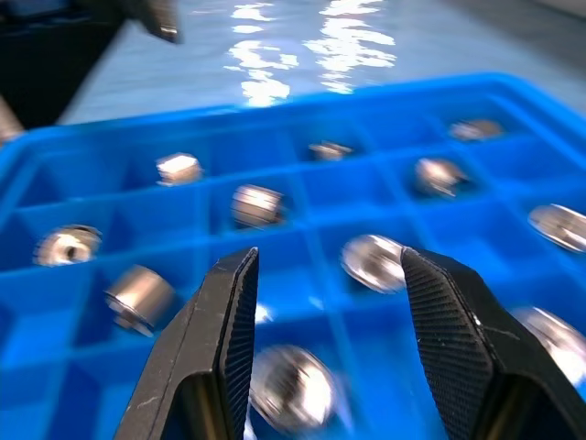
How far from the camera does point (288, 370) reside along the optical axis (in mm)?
141

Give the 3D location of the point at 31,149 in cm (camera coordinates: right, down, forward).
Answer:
(-15.7, -4.3, 22.0)

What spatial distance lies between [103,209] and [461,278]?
190 millimetres

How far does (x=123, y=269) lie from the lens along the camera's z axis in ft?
0.578

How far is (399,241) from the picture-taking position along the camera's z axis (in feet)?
0.628

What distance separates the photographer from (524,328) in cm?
6.6

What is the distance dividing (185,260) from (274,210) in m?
0.054

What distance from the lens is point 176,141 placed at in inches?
9.16

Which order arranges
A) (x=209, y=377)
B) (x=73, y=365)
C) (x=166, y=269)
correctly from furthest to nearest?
(x=166, y=269) → (x=73, y=365) → (x=209, y=377)

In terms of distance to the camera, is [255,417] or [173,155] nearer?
[255,417]

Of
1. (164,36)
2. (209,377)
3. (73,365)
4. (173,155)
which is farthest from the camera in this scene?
(173,155)

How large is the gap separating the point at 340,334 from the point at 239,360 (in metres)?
0.080

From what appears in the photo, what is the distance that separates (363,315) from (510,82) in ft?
0.664

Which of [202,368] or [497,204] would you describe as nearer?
[202,368]

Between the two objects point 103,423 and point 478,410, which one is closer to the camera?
point 478,410

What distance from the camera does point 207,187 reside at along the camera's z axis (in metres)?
0.208

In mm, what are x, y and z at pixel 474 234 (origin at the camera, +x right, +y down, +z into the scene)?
(105, 8, 201)

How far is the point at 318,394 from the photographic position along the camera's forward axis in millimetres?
135

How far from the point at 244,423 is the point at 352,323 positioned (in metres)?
0.092

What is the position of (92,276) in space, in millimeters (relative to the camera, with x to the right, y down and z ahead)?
(-92, 27, 170)

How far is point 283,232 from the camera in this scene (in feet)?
0.602

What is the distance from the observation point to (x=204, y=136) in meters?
0.234

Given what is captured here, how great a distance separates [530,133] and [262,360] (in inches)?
8.43
